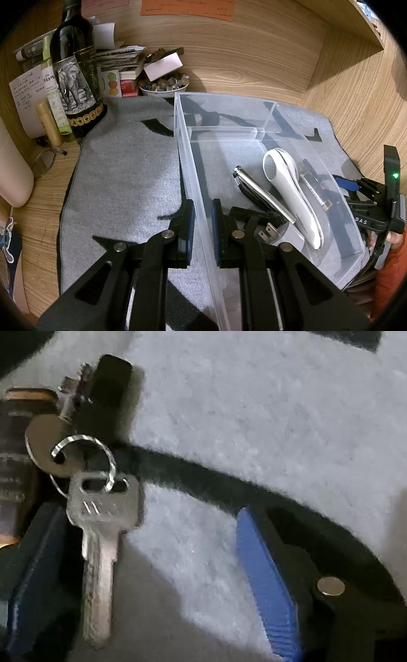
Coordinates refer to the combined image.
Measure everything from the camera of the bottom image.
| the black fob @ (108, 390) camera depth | 14.2 cm |
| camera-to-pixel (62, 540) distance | 10.5 cm |
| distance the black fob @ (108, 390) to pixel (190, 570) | 7.7 cm |
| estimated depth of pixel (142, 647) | 10.8 cm |
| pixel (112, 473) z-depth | 12.9 cm |
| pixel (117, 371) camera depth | 14.7 cm |
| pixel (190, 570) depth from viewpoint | 12.1 cm |
